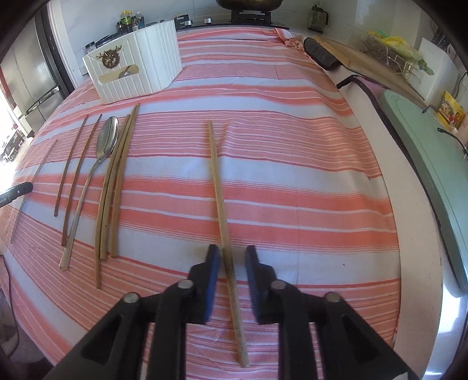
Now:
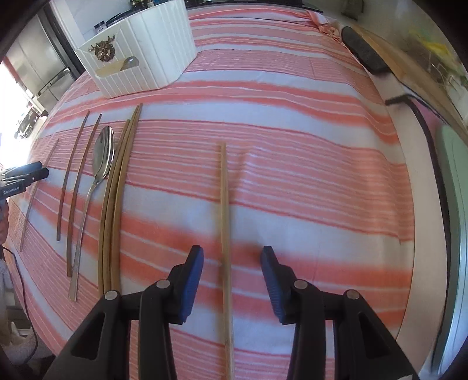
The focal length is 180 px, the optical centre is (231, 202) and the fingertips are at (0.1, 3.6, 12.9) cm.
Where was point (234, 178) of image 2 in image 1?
[220, 141]
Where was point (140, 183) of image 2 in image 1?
[141, 154]
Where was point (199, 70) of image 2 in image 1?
[185, 79]
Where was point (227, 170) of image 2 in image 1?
[214, 138]
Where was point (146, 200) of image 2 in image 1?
[147, 164]
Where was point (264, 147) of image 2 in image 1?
[242, 122]
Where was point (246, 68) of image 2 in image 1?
[224, 75]
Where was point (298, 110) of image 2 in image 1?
[267, 99]
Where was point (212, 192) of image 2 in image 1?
[203, 152]
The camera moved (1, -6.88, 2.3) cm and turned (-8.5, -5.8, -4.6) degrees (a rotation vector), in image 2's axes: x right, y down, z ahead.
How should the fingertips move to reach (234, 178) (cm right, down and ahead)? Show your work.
Match in image 1: (220, 141)
Lens distortion: small
Corrected for the turn = (220, 141) rotated by (8.5, 5.8, 4.6) degrees = (245, 109)
Disparity in y = 109 - 178 = -69 px
Pixels from centre = 109 - 202 = -93 px
Depth = (focal length * move down - pixels from centre * move ahead) / disparity = (180 * (-6.88) - (-93) * 2.3) / (-69) = (-1238.4 - (-213.9)) / (-69) = -1024.5 / (-69) = 14.8 cm
Right of the camera = (x - centre x) * depth / focal length = (234 - 231) * 14.8 / 180 = 0.2 cm
Down from the camera = (y - centre y) * depth / focal length = (178 - 202) * 14.8 / 180 = -2.0 cm
From the fingertips = (right, down, depth) - fingertips = (0.2, -2.0, 14.8) - (0.1, 3.6, 12.9) = (0.1, -5.6, 1.9) cm
Between the fingers? no
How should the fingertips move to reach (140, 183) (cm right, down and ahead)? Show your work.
Match in image 1: (141, 154)
Lens distortion: too large to triangulate
Depth ~ 15.3 cm
Right of the camera ~ -8.5 cm
Down from the camera ~ -1.8 cm
From the fingertips = (right, down, depth) - fingertips = (-8.5, -1.8, 15.3) - (0.1, 3.6, 12.9) = (-8.6, -5.4, 2.4) cm
Between the fingers? no
